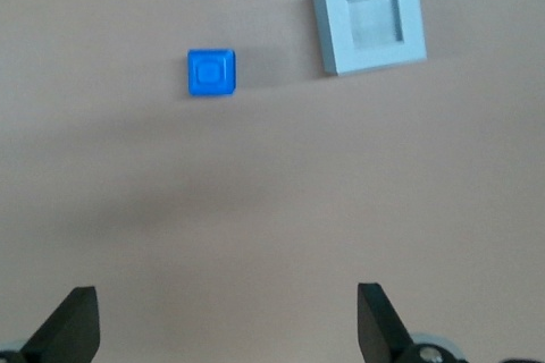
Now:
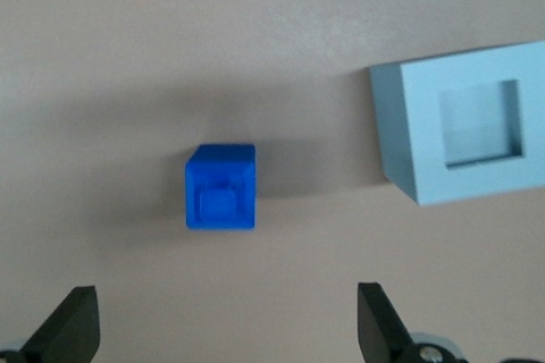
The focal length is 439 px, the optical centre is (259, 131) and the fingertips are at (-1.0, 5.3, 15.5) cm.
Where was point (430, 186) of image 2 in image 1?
[344, 61]
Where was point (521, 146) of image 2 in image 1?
[402, 35]
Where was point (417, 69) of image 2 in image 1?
out of view
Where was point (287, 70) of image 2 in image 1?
out of view
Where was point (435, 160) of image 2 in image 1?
[347, 44]
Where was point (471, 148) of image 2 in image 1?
[372, 38]
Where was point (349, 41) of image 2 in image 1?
out of view
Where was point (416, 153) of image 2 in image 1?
[334, 39]
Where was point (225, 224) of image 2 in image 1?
[215, 90]
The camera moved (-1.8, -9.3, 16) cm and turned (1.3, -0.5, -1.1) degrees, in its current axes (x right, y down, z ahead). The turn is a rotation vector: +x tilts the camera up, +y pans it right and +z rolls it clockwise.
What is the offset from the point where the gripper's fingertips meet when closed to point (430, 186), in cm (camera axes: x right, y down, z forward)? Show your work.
Same point in image 1: (344, 61)
Lens distortion: small
Without the rotation = (344, 61) rotated by (-1.3, 0.5, 1.1) degrees = (349, 73)
Disparity in y = 73 - 186 = -113 px
Pixels from centre = 73 - 131 = -58 px
Depth = (focal length * move down - pixels from centre * move ahead) / disparity = (439 * (-9.3) - (-58) * 16) / (-113) = (-4082.7 - (-928)) / (-113) = -3154.7 / (-113) = 27.9 cm
Right of the camera = (x - centre x) * depth / focal length = (430 - 259) * 27.9 / 439 = 10.9 cm
Down from the camera = (y - centre y) * depth / focal length = (186 - 131) * 27.9 / 439 = 3.5 cm
From the fingertips = (right, down, depth) - fingertips = (10.9, 3.5, 27.9) - (-1.0, 5.3, 15.5) = (11.9, -1.8, 12.4) cm
Between the fingers? no
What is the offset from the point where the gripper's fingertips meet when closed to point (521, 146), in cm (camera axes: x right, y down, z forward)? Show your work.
Same point in image 1: (402, 35)
Lens distortion: small
Without the rotation = (402, 35) rotated by (-1.3, 0.5, 1.1) degrees = (407, 48)
Disparity in x = 407 - 521 = -114 px
Pixels from centre = 407 - 259 = 148 px
Depth = (focal length * move right - pixels from centre * move ahead) / disparity = (439 * (-1.8) - 148 * 16) / (-114) = (-790.2 - 2368) / (-114) = -3158.2 / (-114) = 27.7 cm
Right of the camera: about 16.7 cm
Down from the camera: about 1.0 cm
From the fingertips = (right, down, depth) - fingertips = (16.7, 1.0, 27.7) - (-1.0, 5.3, 15.5) = (17.7, -4.3, 12.2) cm
Between the fingers? no
